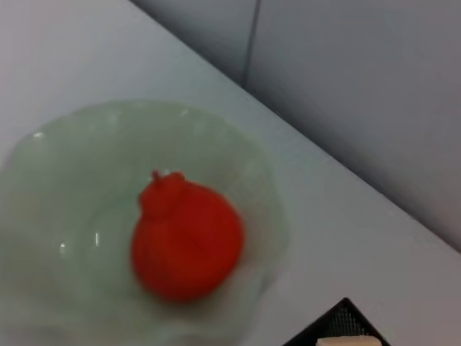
Question: Could you tell me whether the orange would fit into a gap 20 cm wide? Answer yes or no.
Answer: yes

Question: From this vantage point, how far off is the plate (centimeters)? Roughly is fine.
Answer: 41 cm

